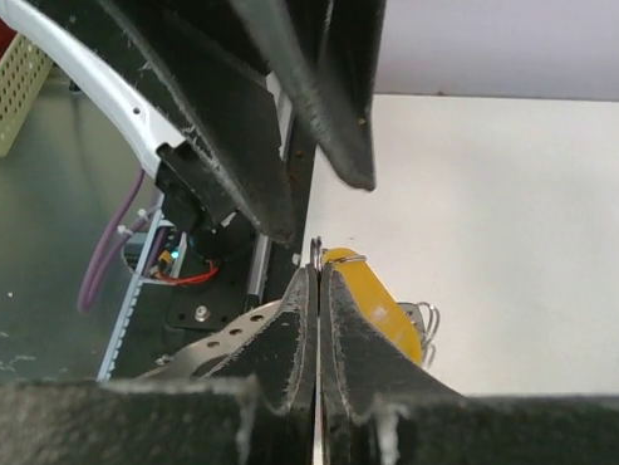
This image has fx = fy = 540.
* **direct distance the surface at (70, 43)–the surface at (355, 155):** 35.3 centimetres
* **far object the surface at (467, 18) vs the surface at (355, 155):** The surface at (467, 18)
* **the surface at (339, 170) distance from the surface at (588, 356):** 41.7 centimetres
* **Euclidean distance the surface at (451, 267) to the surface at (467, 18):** 33.0 centimetres
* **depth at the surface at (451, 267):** 53.6 centimetres
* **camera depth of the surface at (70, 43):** 41.9 centimetres
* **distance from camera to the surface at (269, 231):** 17.1 centimetres
